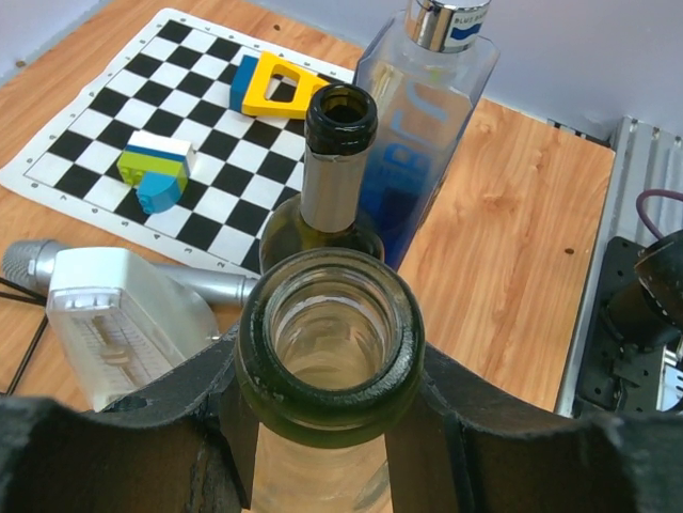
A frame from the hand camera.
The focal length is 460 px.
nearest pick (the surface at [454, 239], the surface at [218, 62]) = surface at [454, 239]
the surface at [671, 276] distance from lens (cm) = 36.7
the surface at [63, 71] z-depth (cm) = 56.2
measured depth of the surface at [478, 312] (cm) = 46.7
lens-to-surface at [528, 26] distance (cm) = 59.7
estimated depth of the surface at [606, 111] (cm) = 64.1
